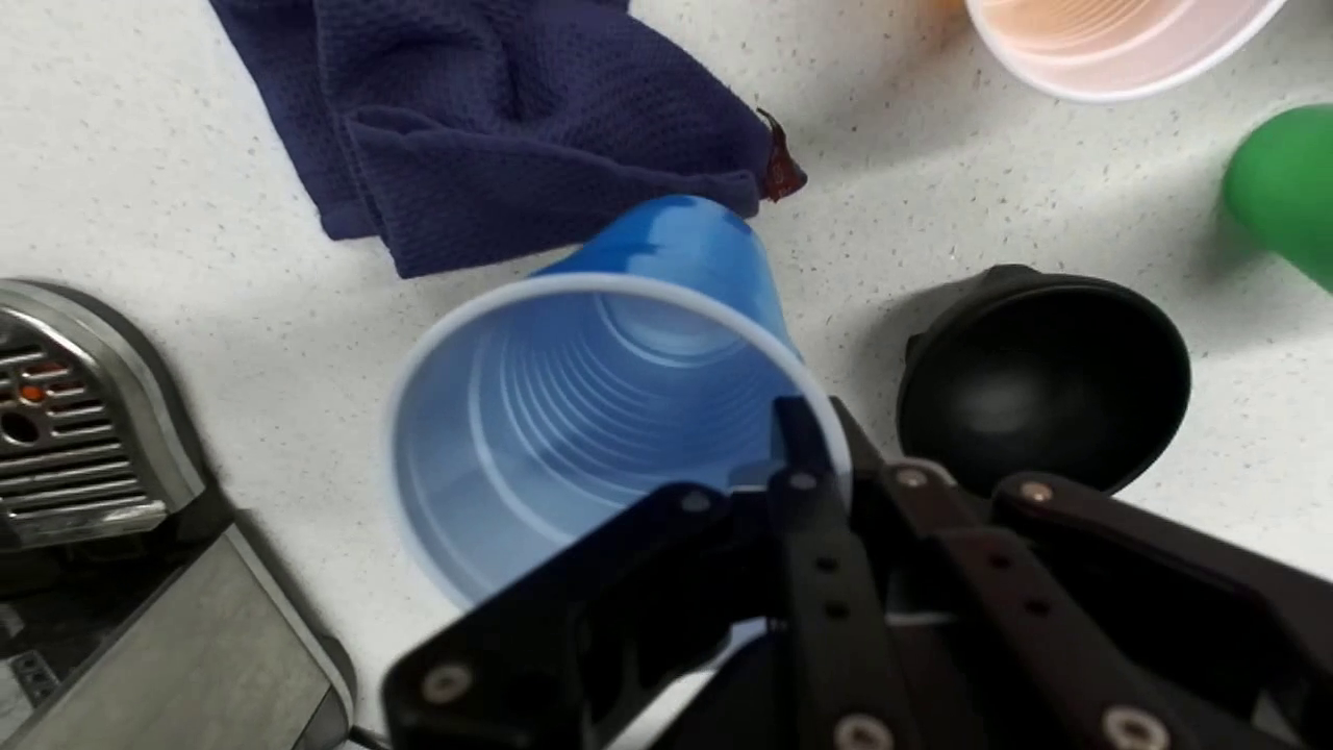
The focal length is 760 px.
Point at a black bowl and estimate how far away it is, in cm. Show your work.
Location: (1048, 366)
Endpoints: (907, 365), (1184, 411)
Apparent size = sqrt((1184 - 907)^2 + (411 - 365)^2) = 281 px
True size: about 12.0 cm
Depth = focal length * true size / apparent size = 760 * 12.0 / 281 = 32.5 cm
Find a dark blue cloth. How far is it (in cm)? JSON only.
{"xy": [487, 118], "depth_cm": 29.8}
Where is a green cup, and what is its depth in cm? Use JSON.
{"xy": [1279, 173], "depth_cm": 31.8}
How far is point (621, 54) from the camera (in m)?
0.302
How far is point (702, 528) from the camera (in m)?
0.116
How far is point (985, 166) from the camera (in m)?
0.346
